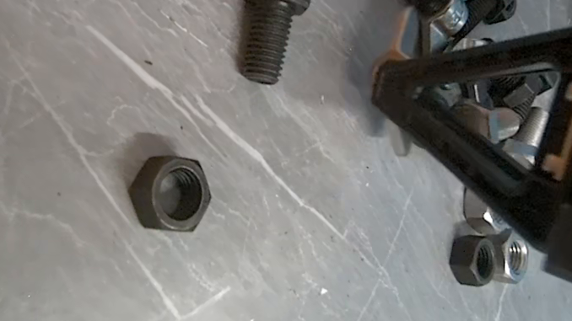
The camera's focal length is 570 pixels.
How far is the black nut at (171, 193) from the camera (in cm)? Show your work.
Real span ≈ 2.4 cm
Edges: (128, 193), (209, 193)
Span in pixels = 209 - 128 = 81 px
Depth = focal length × real span / span in pixels = 570 × 2.4 / 81 = 16.9 cm
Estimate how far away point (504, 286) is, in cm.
30.0
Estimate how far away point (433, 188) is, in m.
0.265
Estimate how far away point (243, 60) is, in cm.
19.9
